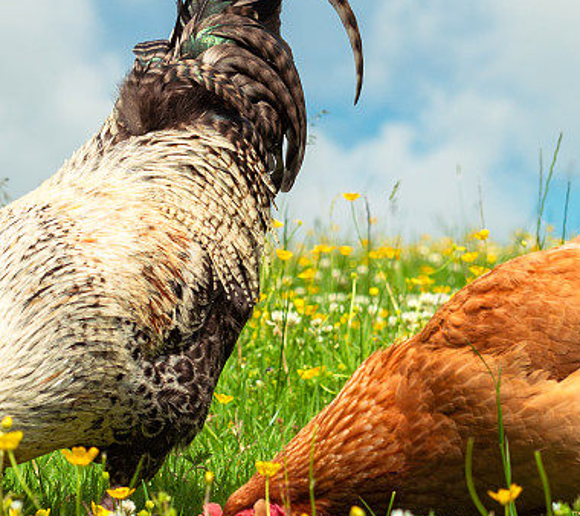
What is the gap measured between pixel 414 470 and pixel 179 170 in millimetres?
2816

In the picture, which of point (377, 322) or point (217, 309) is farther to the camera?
point (377, 322)

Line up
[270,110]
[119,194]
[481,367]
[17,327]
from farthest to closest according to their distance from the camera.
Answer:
[270,110] → [119,194] → [17,327] → [481,367]

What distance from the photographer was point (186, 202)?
6.11 meters

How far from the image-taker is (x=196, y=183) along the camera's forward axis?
20.8ft

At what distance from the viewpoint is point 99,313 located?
5.07 m

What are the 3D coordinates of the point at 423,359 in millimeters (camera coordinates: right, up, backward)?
(541, -411, -4280)

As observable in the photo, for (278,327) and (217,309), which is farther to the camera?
(278,327)

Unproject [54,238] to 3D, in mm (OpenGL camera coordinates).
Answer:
(-1184, 95, -5442)

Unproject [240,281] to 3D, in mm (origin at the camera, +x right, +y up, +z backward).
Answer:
(-280, -135, -6082)

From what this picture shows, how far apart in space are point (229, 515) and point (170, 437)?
3.14 ft

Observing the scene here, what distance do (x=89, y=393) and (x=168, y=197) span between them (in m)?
1.45

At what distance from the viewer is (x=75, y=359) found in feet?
16.3

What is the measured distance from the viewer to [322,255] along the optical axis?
10.6m

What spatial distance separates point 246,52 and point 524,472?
3.96 m

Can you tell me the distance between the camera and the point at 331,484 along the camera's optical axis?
4.35 m

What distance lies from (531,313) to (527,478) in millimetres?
638

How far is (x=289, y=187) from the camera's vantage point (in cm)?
748

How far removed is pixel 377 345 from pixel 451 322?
9.36ft

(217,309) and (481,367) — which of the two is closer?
(481,367)

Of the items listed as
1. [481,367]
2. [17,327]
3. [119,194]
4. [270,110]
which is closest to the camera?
[481,367]

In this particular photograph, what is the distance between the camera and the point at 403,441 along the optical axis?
13.8 feet

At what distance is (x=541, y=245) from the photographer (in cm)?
687
